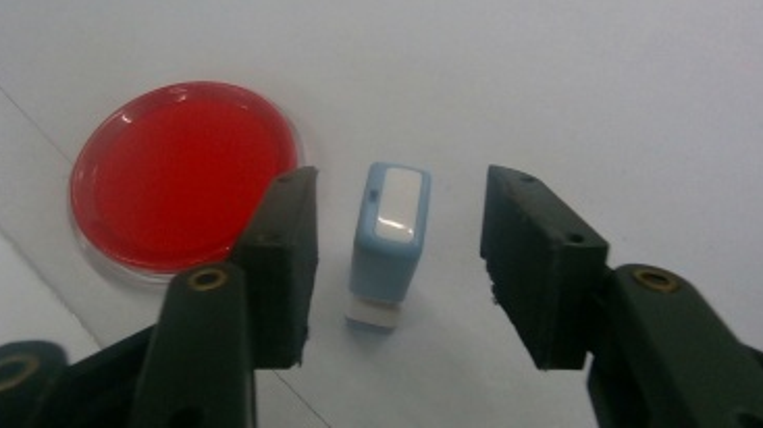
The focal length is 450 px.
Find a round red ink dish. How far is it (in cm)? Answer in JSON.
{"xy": [179, 173], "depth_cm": 15.5}
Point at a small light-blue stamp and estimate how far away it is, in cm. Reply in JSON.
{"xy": [391, 231], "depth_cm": 10.7}
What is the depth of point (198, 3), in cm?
22.0
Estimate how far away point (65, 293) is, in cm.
14.6
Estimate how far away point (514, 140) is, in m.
0.182
